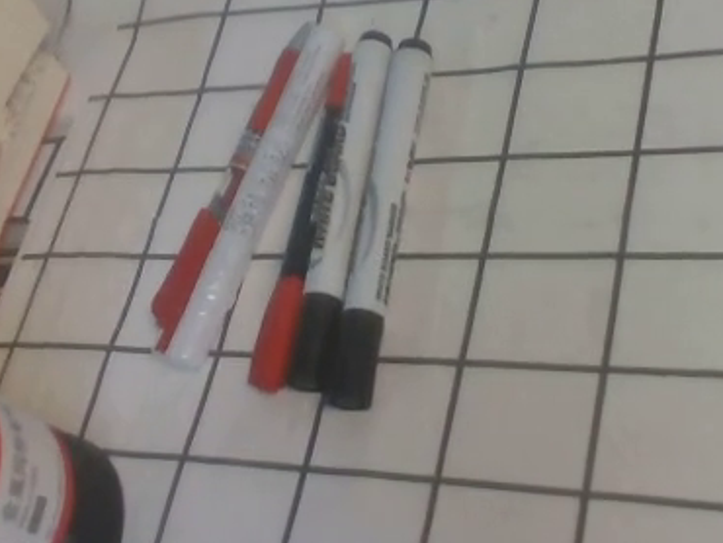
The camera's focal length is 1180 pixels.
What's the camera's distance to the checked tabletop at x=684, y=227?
Around 36.9 cm
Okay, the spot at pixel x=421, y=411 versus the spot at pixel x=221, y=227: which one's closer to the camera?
The spot at pixel x=421, y=411
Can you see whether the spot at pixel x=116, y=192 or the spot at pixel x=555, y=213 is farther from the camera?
The spot at pixel x=116, y=192
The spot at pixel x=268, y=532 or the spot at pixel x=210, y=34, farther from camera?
The spot at pixel x=210, y=34
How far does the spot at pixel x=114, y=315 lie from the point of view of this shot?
Around 45.9 cm
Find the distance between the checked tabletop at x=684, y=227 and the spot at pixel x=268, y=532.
Around 16.5 cm
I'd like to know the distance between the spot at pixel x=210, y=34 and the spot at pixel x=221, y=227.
Around 11.7 cm
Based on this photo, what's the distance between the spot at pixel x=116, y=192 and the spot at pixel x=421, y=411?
Around 18.3 cm
